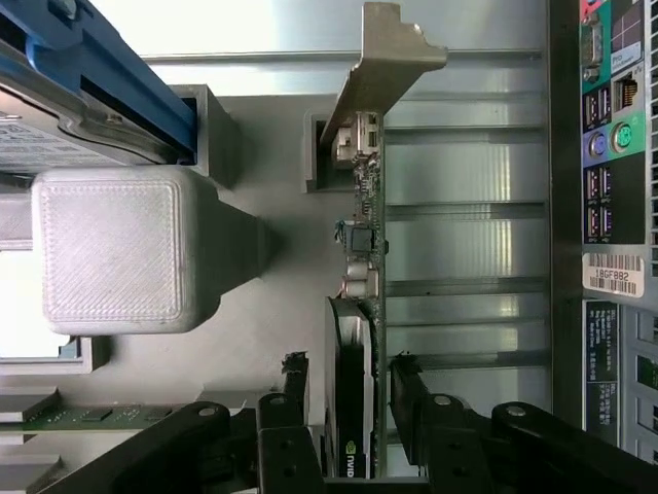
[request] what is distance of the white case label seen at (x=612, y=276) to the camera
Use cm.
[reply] Relative to the camera, the white case label seen at (x=612, y=276) sits at a depth of 17.7 centimetres.
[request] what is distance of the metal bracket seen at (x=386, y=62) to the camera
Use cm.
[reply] Relative to the camera, the metal bracket seen at (x=386, y=62) sits at a depth of 8.7 centimetres.
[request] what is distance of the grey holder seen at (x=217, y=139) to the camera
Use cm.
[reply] Relative to the camera, the grey holder seen at (x=217, y=139) sits at a depth of 17.8 centimetres.
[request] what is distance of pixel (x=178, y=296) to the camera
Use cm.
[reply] Relative to the camera, pixel (x=178, y=296) sits at a depth of 6.6 centimetres.
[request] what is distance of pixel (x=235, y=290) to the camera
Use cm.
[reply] Relative to the camera, pixel (x=235, y=290) sits at a depth of 20.7 centimetres.
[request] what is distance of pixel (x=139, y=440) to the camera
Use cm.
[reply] Relative to the camera, pixel (x=139, y=440) sits at a depth of 8.7 centimetres.
